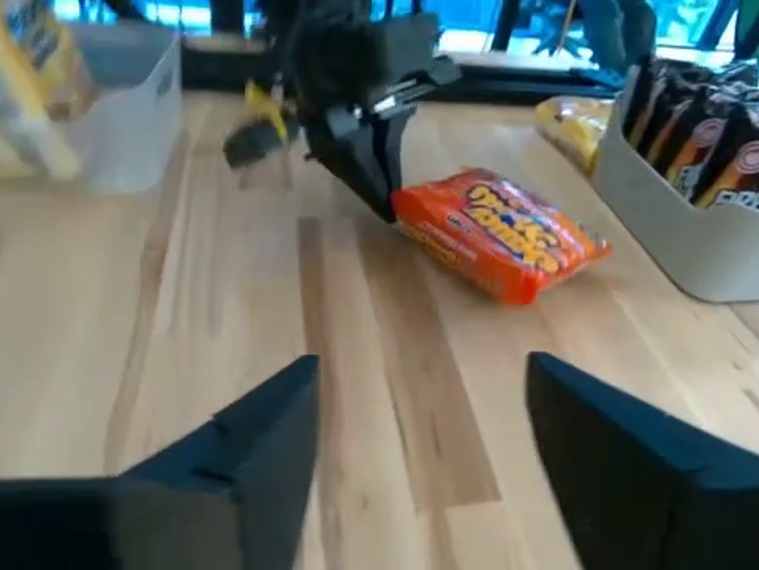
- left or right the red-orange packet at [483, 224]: right
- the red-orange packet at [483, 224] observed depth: 341mm
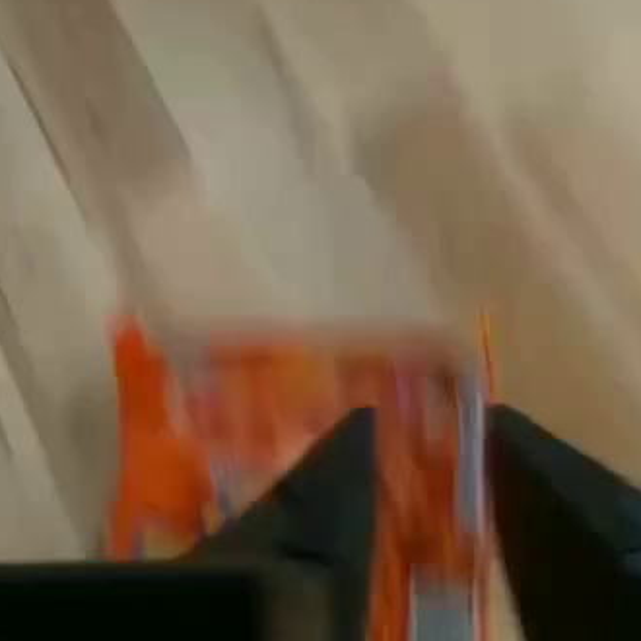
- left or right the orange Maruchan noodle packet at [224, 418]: left
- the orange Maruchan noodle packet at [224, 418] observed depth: 156mm
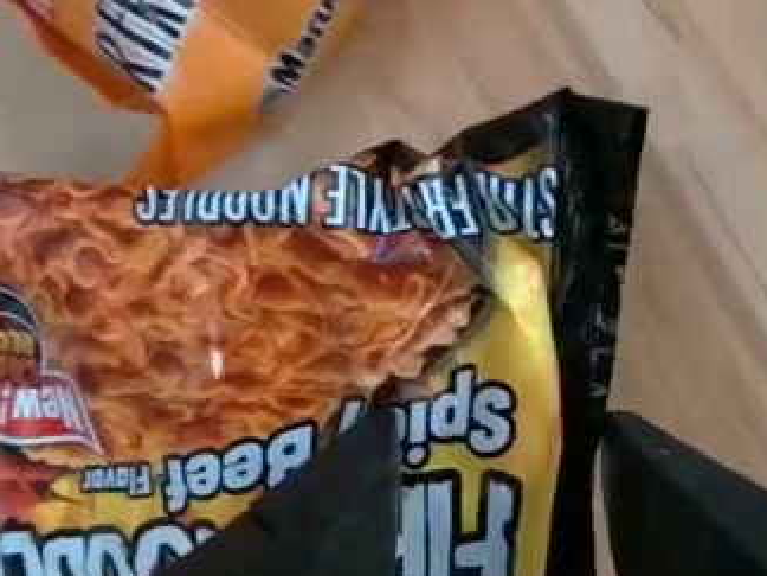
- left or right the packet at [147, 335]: left
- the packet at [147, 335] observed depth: 110mm
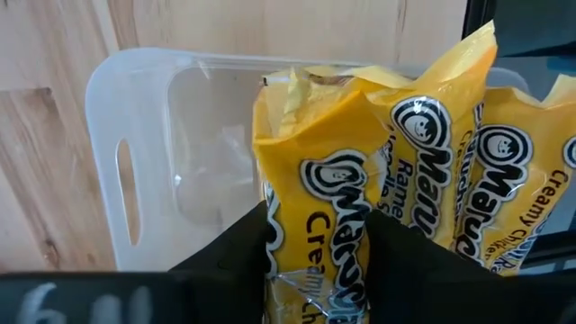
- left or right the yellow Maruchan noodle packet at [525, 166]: right
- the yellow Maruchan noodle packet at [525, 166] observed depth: 112mm
